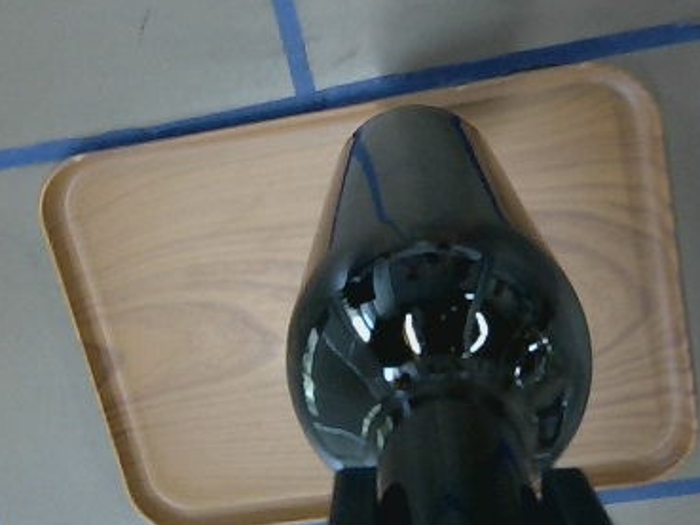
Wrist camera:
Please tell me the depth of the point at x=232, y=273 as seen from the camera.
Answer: 462 mm
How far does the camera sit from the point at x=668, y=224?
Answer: 419 mm
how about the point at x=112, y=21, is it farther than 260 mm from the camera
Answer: yes
